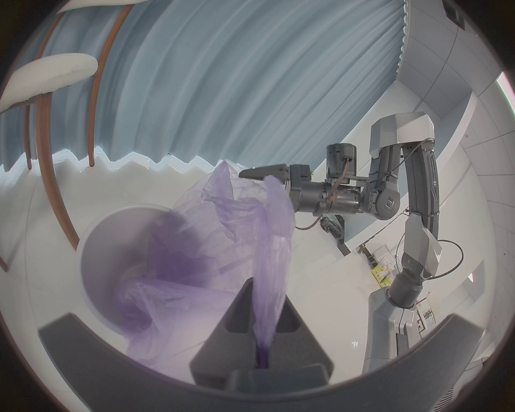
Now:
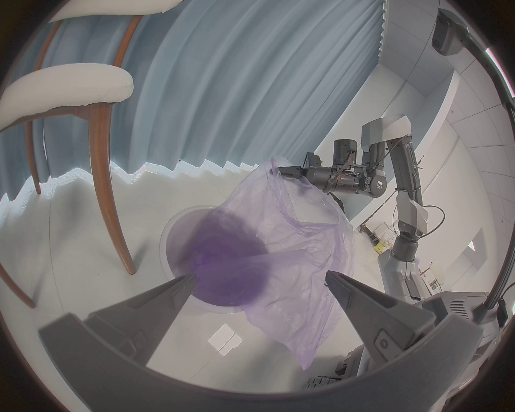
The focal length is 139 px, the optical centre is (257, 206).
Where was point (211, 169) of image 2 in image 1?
[202, 167]
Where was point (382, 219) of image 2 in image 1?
[383, 241]
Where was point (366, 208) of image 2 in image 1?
[368, 228]
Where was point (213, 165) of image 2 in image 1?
[205, 163]
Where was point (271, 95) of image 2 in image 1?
[275, 94]
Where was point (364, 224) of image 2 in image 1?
[363, 245]
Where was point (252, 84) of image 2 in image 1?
[252, 80]
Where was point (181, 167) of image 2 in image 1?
[169, 161]
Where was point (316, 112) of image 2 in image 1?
[325, 120]
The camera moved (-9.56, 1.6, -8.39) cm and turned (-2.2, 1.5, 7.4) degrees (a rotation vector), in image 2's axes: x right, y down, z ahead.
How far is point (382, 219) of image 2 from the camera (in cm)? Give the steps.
Same point in image 1: (383, 241)
Lens distortion: too large to triangulate
Estimated depth ≈ 196.3 cm
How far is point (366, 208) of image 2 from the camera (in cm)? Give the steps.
Same point in image 1: (368, 228)
Lens distortion: too large to triangulate
Estimated depth ≈ 133.2 cm
